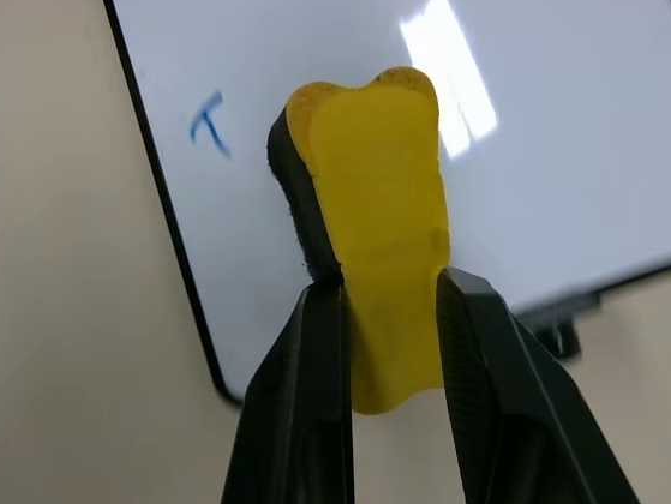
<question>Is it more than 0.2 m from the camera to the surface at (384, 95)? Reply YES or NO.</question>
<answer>NO</answer>
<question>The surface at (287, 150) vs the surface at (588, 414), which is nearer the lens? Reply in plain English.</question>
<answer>The surface at (588, 414) is nearer.</answer>
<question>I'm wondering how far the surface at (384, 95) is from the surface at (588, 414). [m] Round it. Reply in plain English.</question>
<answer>About 0.07 m, straight-line.</answer>
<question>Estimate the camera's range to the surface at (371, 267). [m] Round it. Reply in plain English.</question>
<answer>The camera is 0.10 m from the surface at (371, 267).</answer>
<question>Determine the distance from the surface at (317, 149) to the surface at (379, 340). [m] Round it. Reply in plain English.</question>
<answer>approx 0.04 m</answer>
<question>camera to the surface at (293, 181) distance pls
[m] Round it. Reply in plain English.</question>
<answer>It's 0.10 m away.</answer>
